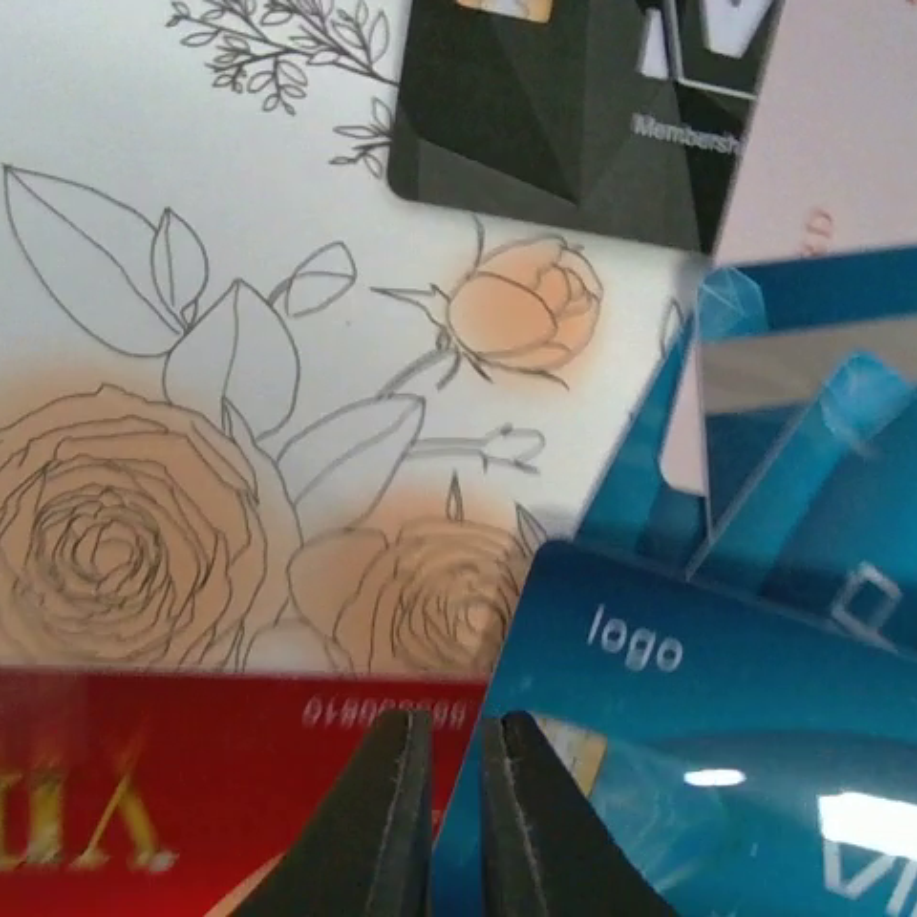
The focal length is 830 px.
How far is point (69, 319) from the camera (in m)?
0.09
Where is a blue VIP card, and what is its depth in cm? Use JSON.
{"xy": [893, 533], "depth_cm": 10.7}
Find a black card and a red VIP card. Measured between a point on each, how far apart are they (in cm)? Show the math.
Black card: at (577, 100), depth ≈ 9.7 cm
Red VIP card: at (54, 793), depth ≈ 9.8 cm
Offset across the image ≈ 10.3 cm
Depth offset = 9.8 − 9.7 = 0.1 cm
Straight-line distance = √(offset across the image² + depth offset²) = √(10.3² + 0.1²) = 10.3 cm
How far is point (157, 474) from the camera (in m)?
0.10
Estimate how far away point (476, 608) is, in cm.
10.4
